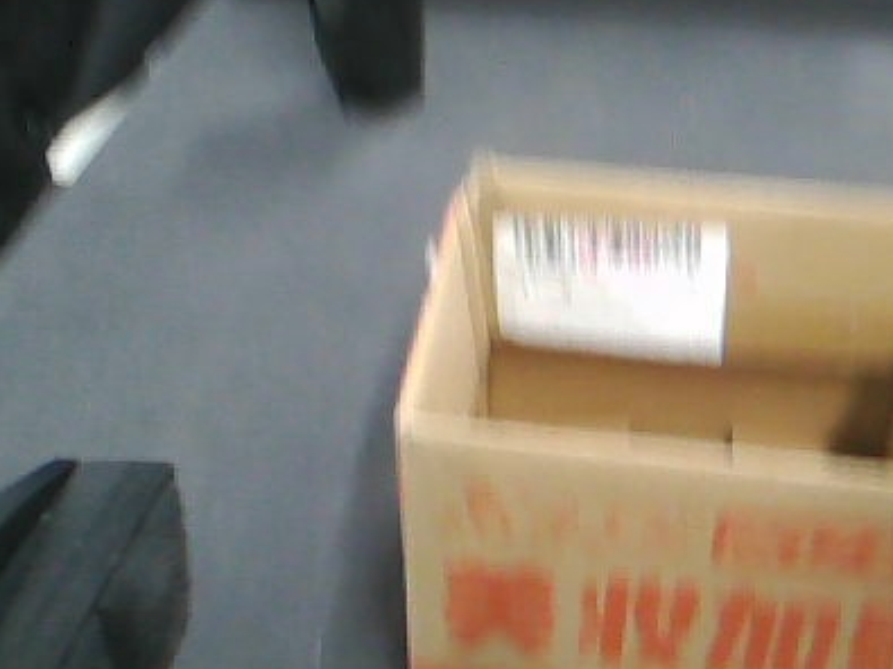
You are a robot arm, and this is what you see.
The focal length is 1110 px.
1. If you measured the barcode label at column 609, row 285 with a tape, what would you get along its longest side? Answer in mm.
Approximately 98 millimetres.
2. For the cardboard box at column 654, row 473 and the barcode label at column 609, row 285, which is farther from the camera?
The barcode label.
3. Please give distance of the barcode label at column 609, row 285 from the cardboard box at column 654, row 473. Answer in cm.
Approximately 14.8 centimetres.
